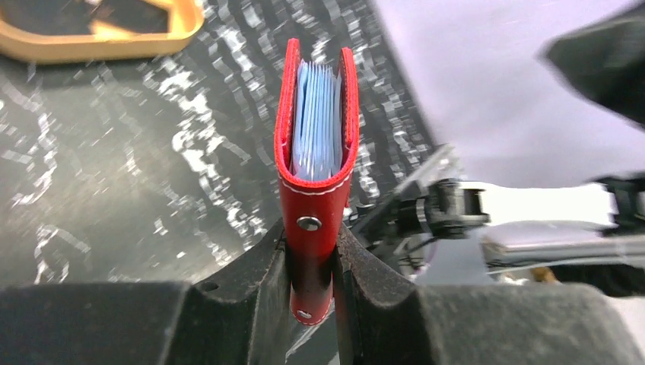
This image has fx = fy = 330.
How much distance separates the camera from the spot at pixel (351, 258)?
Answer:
Approximately 96mm.
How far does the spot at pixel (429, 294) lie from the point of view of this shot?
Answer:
Approximately 37mm.
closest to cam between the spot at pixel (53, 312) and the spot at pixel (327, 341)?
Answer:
The spot at pixel (53, 312).
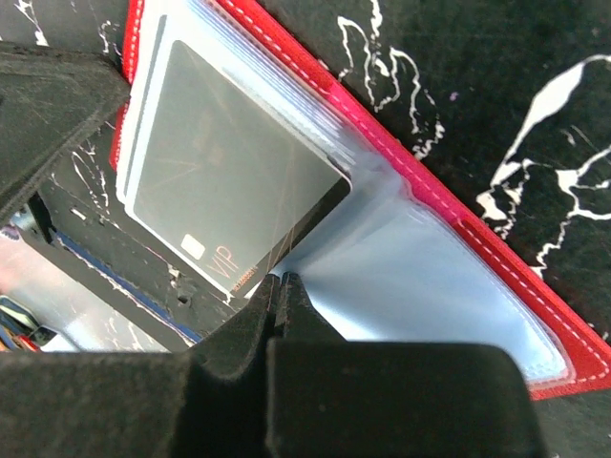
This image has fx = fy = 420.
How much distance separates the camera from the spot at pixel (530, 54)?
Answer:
Approximately 74mm.
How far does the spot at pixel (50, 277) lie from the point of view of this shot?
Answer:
Approximately 377mm.
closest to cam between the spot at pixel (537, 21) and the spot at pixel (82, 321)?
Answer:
The spot at pixel (537, 21).
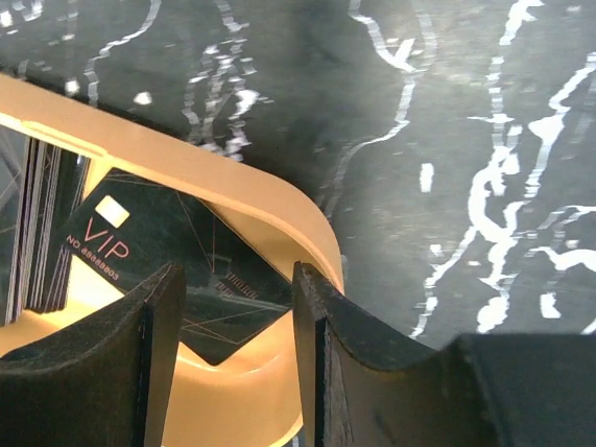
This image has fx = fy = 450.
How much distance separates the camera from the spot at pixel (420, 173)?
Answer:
Approximately 159mm.
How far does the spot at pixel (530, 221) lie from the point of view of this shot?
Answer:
Approximately 164mm.
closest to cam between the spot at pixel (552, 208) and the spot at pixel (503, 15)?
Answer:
The spot at pixel (503, 15).
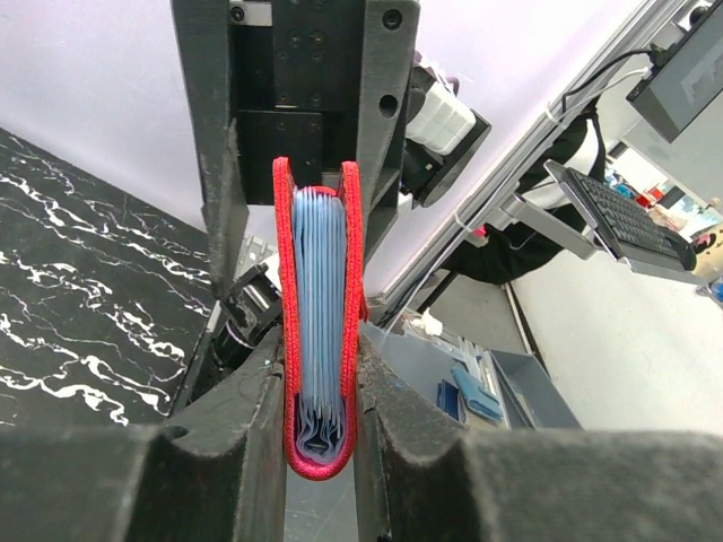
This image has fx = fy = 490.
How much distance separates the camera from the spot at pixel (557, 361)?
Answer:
Approximately 2968mm.
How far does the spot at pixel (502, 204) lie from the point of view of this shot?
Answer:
Approximately 809mm.
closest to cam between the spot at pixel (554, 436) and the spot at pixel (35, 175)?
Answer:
The spot at pixel (554, 436).
